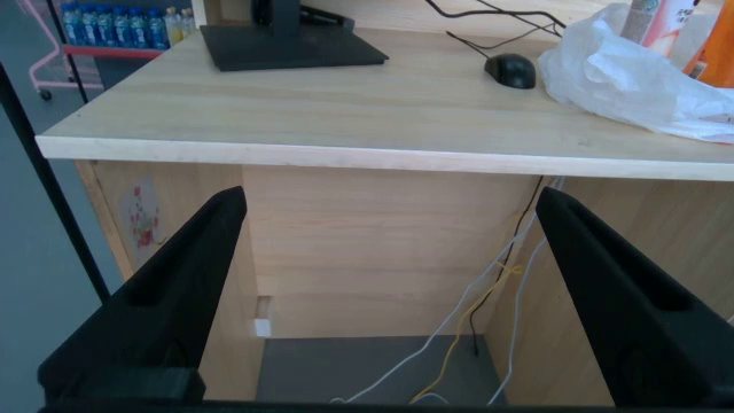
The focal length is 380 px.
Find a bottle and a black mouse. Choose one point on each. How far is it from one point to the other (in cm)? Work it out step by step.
Bottle: at (709, 68), depth ~ 42.7 cm
Black mouse: at (510, 68), depth ~ 48.9 cm
Difference in the image plane ~ 20.8 cm
Depth difference = 48.9 - 42.7 = 6.2 cm
Total distance = sqrt(difference in the image plane**2 + depth difference**2) = sqrt(20.8**2 + 6.2**2) = 21.7 cm
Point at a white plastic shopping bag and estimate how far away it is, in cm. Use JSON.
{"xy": [608, 76], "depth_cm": 36.7}
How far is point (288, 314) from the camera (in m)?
1.161
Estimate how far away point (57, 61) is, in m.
2.243
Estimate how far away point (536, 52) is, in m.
0.639
